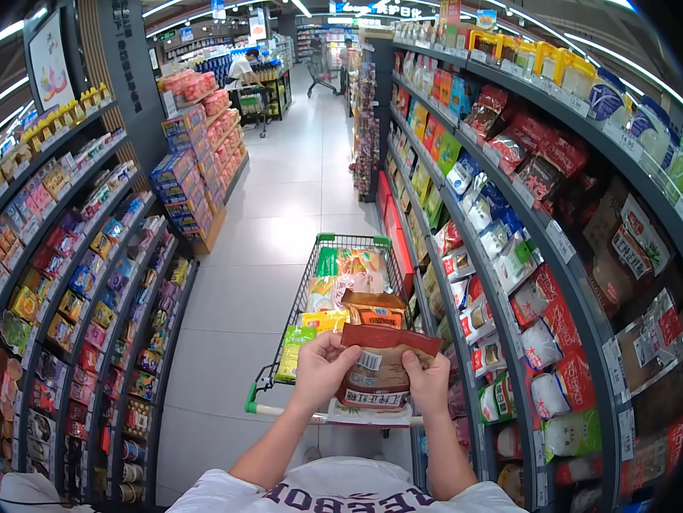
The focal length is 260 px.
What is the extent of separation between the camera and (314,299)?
1.002 metres

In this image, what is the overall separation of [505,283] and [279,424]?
2.230 ft

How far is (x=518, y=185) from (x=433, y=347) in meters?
0.500

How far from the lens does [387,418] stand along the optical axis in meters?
0.403

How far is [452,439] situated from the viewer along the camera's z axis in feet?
1.043

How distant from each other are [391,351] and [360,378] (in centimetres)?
6.2

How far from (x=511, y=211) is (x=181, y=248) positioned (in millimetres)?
2141

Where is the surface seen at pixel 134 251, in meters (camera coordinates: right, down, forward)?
(-1.325, -0.050, 1.305)

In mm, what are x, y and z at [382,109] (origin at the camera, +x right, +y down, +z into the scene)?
(351, -1199, 1897)

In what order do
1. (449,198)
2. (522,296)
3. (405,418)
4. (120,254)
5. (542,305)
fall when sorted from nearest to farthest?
(405,418)
(542,305)
(522,296)
(449,198)
(120,254)

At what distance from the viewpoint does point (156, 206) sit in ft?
5.236

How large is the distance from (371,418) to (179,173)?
6.103ft

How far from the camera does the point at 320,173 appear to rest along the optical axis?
305.6cm

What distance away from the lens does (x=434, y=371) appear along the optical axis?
1.143 ft

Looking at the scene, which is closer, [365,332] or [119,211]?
[365,332]

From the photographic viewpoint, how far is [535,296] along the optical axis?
1.889 ft

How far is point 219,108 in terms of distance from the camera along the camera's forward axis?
2242 millimetres

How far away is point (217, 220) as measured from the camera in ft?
7.510

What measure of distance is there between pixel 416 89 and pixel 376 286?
112.2cm

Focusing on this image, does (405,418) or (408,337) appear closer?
(408,337)

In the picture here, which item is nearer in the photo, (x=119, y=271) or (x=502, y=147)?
(x=502, y=147)

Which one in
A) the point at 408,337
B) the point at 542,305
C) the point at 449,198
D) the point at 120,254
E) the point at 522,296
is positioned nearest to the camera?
the point at 408,337

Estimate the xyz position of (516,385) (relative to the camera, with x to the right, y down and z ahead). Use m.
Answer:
(0.469, 0.328, 0.519)
